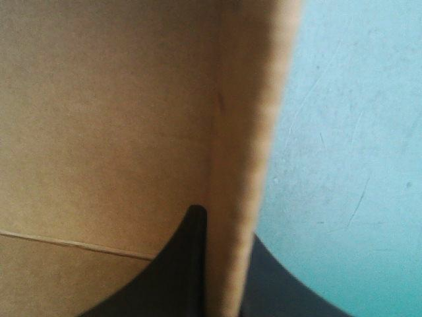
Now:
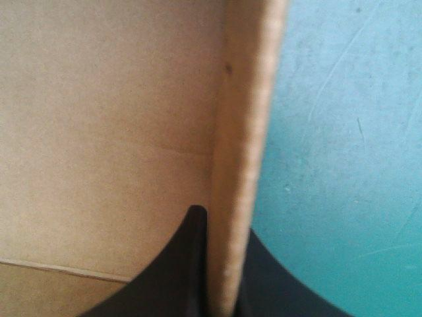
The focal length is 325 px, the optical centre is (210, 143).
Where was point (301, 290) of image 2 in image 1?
on the gripper
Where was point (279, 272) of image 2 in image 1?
on the gripper
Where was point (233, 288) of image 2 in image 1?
on the gripper
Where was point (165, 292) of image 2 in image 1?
on the gripper
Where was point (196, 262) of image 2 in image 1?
on the gripper
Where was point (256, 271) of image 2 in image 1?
on the gripper
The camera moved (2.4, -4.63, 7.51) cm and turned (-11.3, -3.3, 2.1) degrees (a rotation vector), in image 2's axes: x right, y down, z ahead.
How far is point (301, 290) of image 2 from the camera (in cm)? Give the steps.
In image 1: it moves with the camera, so can't triangulate
Depth by eye: about 6.9 cm
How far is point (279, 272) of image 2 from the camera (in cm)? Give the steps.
In image 1: it moves with the camera, so can't triangulate
Depth by eye: about 7.7 cm
